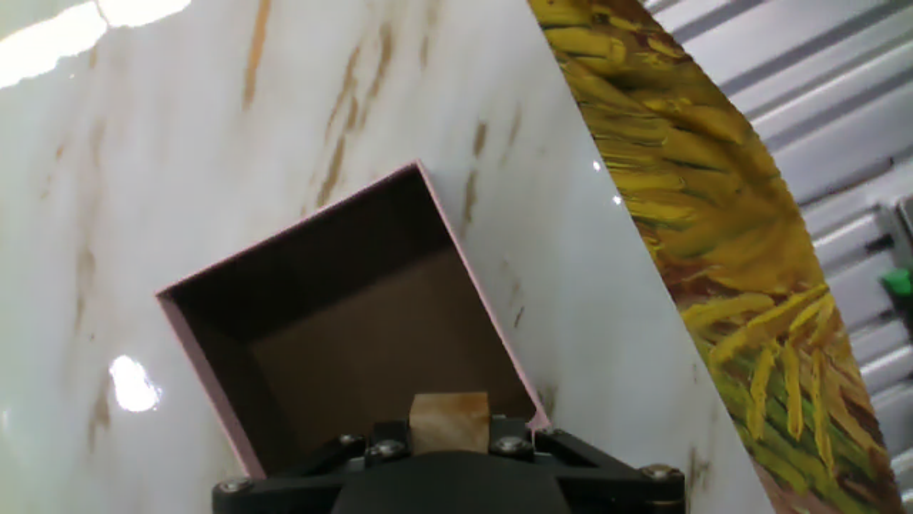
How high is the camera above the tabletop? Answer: ~380 mm
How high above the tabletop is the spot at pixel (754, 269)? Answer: ~0 mm
